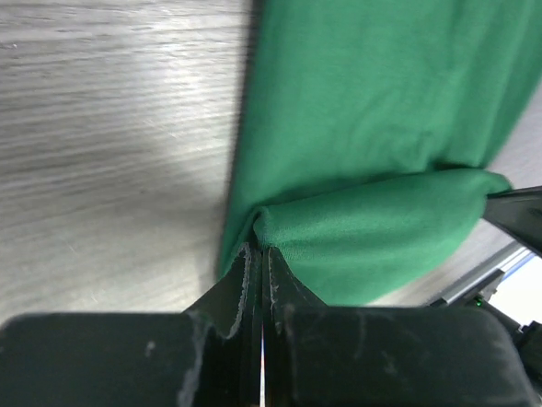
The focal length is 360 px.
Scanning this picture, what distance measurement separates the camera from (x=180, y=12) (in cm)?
10.0

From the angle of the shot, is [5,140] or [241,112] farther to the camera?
[241,112]

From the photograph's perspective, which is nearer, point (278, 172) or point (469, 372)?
point (469, 372)

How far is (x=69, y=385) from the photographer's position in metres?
0.030

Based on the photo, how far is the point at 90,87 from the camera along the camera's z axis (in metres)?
0.096

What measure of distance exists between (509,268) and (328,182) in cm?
53.9

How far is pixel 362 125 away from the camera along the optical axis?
0.171 meters

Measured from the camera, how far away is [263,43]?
4.71 inches

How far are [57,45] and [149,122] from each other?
0.101 feet

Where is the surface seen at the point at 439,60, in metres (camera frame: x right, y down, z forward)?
(0.085, -0.073, 0.183)

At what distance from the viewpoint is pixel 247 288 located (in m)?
0.095

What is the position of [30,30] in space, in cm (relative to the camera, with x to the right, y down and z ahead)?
(-5.6, -4.0, 8.3)

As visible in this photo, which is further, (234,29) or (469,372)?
(234,29)

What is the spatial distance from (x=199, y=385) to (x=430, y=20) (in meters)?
0.180

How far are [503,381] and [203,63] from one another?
0.354 ft

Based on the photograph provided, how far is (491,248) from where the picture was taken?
0.463 meters

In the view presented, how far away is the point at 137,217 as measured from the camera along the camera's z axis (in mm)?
124

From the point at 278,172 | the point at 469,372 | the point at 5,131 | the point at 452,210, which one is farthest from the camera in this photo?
the point at 452,210

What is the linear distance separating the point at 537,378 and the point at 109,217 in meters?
0.489

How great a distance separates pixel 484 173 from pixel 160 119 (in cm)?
23.3

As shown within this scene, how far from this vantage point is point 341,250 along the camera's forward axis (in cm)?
18.0

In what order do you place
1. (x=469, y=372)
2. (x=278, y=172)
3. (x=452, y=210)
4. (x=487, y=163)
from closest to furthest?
(x=469, y=372) < (x=278, y=172) < (x=452, y=210) < (x=487, y=163)

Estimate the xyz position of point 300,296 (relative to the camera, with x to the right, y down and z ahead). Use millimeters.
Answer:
(7, 23, 89)
